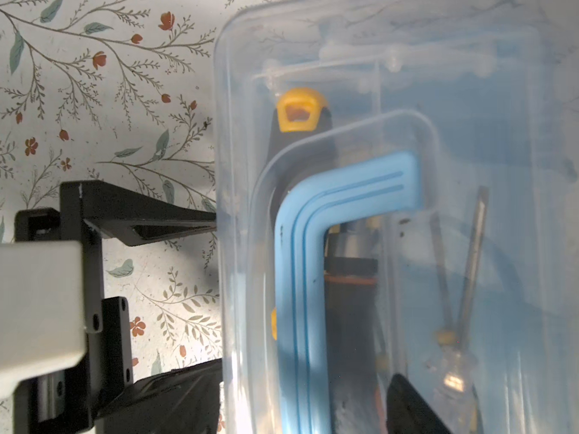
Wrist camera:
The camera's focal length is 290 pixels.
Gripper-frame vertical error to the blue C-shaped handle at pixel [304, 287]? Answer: 2.2 cm up
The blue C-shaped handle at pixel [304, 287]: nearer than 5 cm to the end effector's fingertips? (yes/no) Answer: yes
